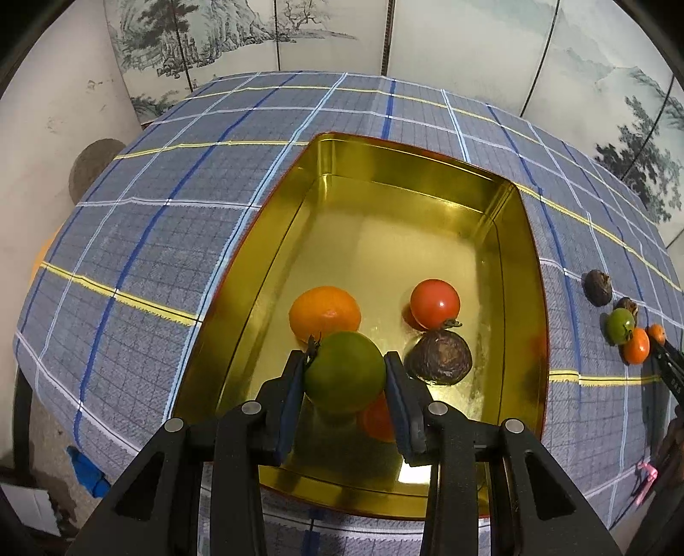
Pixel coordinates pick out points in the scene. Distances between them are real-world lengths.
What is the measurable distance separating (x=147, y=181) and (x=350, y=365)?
12.90 inches

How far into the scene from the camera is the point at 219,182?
0.757 ft

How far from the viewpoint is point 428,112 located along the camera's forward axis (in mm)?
329

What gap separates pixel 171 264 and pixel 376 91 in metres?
0.424

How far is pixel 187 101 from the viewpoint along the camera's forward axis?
374mm

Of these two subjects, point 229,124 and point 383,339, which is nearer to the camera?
point 383,339

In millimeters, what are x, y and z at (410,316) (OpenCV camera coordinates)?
(45, 18, 169)

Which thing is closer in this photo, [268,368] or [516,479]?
[516,479]

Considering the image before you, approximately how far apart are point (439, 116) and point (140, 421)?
0.505m

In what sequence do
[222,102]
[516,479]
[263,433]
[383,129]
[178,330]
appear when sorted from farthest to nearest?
[222,102] > [383,129] > [178,330] > [263,433] > [516,479]

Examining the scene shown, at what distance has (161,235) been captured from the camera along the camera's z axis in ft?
0.651

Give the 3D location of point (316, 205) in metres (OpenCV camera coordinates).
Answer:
(-0.022, -0.070, 0.211)

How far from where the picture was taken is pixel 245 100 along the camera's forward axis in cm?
34.3

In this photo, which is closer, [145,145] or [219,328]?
[219,328]

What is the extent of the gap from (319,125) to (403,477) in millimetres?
366

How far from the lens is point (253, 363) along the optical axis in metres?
0.150

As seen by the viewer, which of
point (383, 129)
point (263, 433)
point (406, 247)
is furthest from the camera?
point (383, 129)

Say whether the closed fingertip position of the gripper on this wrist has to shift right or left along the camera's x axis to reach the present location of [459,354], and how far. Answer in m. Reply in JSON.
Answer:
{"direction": "right", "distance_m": 0.066}

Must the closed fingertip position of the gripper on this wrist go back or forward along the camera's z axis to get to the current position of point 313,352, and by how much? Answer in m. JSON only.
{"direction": "back", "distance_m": 0.024}

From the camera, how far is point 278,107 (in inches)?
12.55

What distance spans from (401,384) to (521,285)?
12.7 cm

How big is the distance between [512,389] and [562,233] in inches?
8.51

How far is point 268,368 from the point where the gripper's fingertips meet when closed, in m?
0.050

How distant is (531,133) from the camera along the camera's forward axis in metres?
0.359

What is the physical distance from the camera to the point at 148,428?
0.123 m

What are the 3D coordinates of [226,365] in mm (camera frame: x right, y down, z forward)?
(-68, 45, 138)

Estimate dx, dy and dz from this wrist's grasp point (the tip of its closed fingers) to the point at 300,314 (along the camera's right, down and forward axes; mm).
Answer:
(-22, -21, 6)
